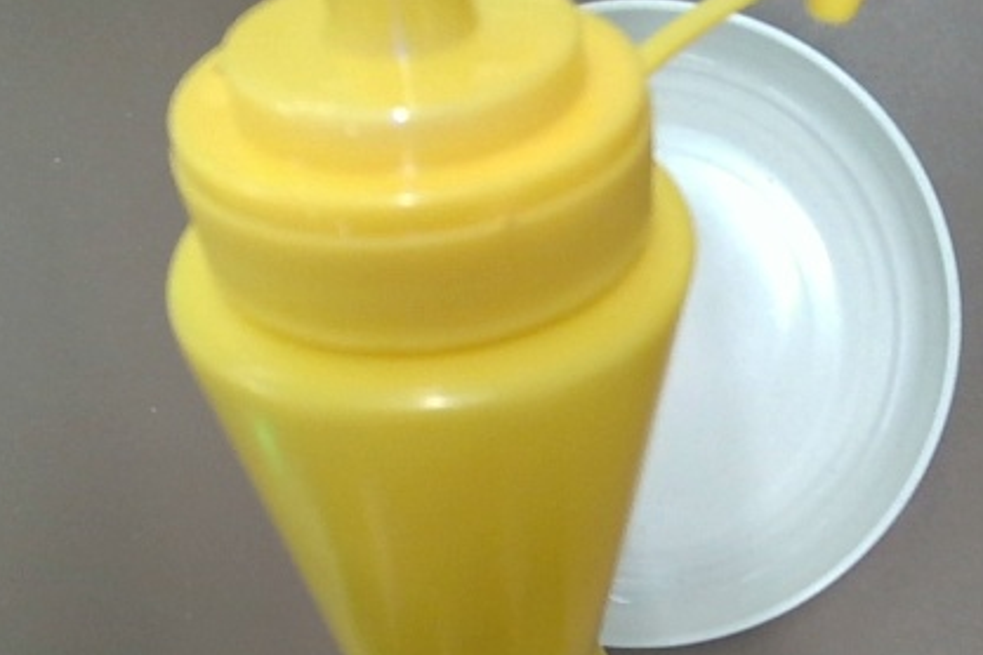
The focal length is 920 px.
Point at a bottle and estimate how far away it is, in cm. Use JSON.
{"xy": [427, 276], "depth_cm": 6.5}
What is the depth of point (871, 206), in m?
0.275
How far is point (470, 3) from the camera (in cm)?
6.8
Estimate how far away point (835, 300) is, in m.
0.283
